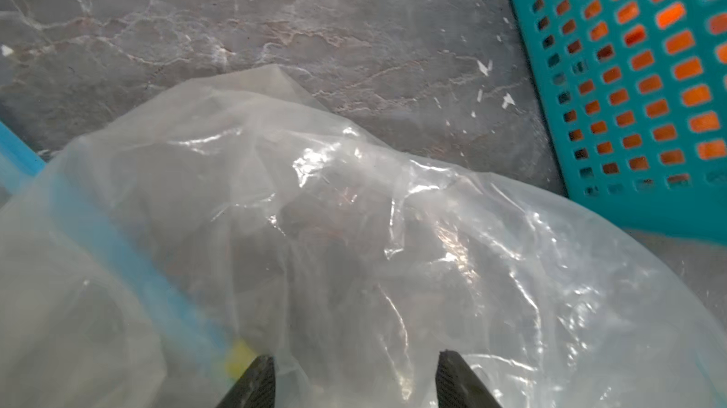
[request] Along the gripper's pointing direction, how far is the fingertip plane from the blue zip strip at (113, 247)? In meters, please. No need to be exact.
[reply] 0.02 m
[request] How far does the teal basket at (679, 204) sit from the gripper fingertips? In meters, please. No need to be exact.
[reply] 0.16 m
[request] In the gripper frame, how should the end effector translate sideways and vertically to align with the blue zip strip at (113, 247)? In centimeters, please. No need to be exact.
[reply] 8 cm to the left / 3 cm up
